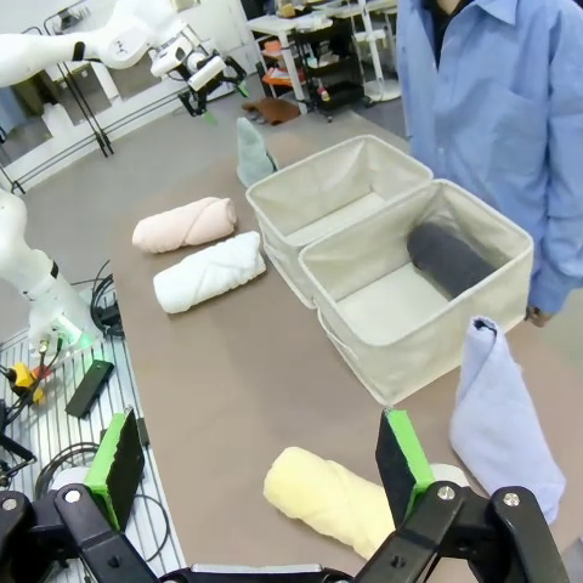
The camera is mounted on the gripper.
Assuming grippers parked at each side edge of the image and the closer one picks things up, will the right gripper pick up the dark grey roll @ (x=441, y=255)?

Yes.

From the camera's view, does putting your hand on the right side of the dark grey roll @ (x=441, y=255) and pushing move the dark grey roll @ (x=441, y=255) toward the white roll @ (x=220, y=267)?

Yes.

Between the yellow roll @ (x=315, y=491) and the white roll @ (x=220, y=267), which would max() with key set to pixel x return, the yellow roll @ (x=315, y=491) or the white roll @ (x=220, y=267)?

The yellow roll.

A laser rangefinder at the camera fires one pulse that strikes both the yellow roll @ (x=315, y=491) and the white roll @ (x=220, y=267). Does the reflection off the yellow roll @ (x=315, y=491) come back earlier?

Yes.

